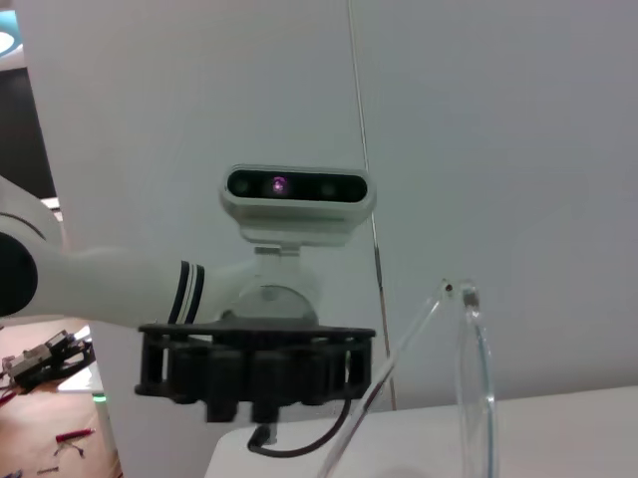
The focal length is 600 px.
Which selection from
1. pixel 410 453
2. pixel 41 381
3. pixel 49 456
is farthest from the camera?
pixel 41 381

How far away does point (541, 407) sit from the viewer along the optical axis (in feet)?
2.421

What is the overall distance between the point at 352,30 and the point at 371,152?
14.1cm

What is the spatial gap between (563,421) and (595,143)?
325 millimetres

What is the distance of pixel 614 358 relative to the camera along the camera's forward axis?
0.775m

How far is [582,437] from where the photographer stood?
674 mm

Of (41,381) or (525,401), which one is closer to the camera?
(525,401)

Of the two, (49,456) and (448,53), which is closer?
(448,53)

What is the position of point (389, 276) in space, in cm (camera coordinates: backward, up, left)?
(-76.4, -4.5, -8.1)

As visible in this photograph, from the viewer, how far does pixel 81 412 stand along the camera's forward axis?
258.9 cm

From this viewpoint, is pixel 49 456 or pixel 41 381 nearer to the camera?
pixel 49 456

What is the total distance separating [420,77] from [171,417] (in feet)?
1.799

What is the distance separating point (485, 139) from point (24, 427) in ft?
8.111

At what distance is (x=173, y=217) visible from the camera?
757 millimetres

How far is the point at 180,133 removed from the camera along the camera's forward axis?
73.2 cm

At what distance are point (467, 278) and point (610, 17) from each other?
13.25 inches

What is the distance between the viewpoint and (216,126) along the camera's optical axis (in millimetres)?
728

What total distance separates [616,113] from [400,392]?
43.3 cm

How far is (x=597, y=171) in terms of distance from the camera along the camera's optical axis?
719 millimetres

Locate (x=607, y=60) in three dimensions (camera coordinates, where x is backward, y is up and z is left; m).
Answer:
(-0.687, 0.204, -0.318)

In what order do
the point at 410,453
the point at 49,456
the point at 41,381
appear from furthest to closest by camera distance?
the point at 41,381 → the point at 49,456 → the point at 410,453

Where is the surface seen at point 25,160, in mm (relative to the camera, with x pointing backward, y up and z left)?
(-4271, 560, 2102)

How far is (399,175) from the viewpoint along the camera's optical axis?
2.399ft
